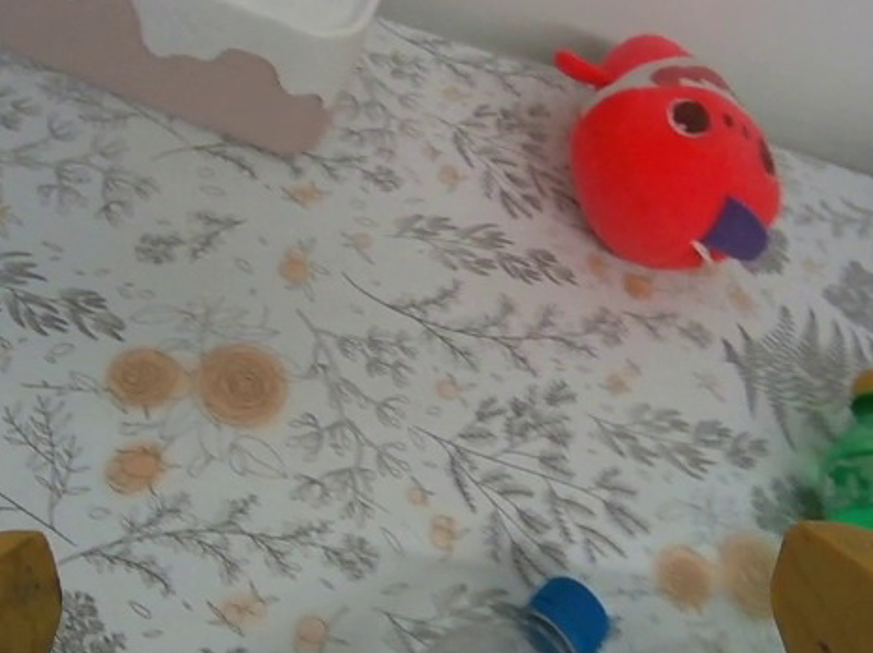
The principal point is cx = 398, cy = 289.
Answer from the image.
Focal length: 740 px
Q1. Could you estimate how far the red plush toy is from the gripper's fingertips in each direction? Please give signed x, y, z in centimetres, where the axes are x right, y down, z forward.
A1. (13.6, -8.9, 27.2)

